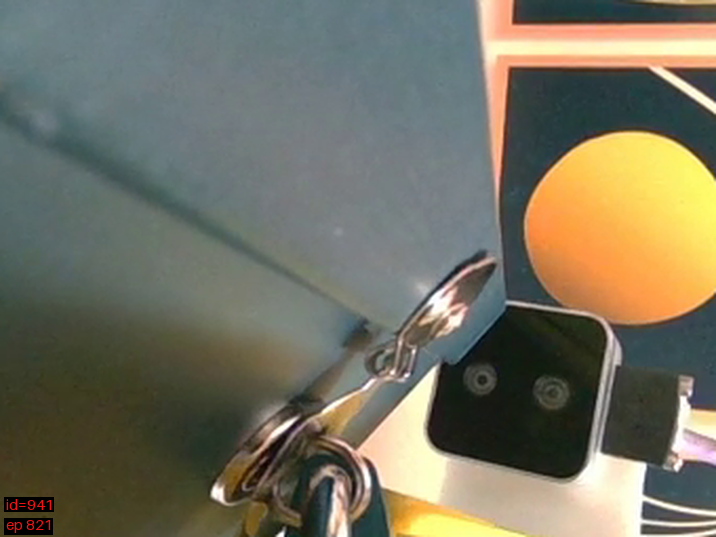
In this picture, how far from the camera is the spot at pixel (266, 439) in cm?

~8.7cm

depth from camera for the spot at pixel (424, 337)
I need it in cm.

~10.2cm

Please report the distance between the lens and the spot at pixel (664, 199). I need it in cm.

~75.0cm

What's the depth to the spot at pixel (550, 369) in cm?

~20.9cm

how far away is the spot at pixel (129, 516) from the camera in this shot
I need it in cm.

~7.5cm

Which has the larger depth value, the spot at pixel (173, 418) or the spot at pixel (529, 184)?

the spot at pixel (529, 184)

